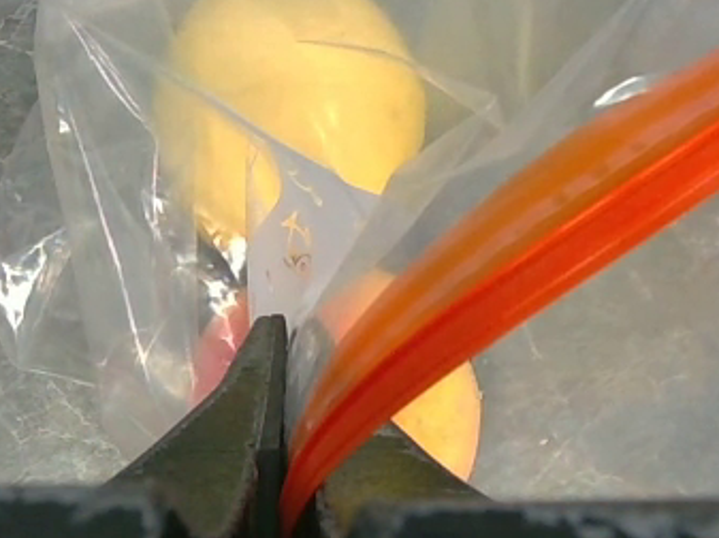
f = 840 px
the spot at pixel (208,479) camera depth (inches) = 3
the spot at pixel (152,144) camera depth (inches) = 10
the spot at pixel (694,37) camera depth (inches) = 11
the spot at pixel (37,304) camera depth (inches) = 10
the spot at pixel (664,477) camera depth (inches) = 11
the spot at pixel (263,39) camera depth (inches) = 9
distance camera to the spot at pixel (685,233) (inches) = 11
